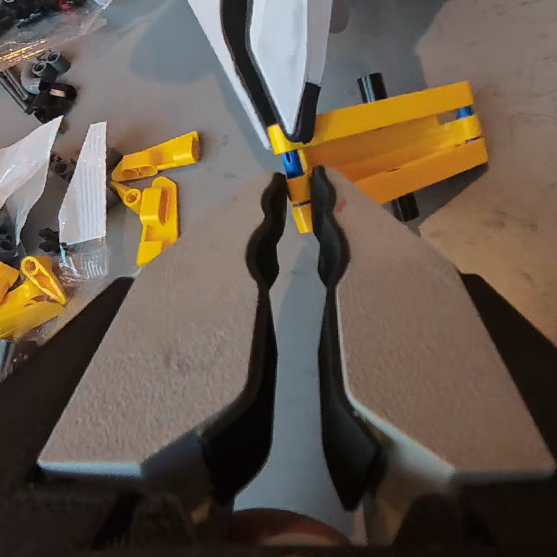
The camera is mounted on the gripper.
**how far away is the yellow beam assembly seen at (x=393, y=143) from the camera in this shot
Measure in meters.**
approx. 0.158 m

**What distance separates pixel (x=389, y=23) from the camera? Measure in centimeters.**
approx. 20.1 cm

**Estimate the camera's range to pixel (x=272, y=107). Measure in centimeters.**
approx. 13.6 cm

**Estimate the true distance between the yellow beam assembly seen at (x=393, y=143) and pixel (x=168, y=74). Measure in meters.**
approx. 0.121 m

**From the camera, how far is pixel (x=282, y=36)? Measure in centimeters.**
approx. 12.8 cm

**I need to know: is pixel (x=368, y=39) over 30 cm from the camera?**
no

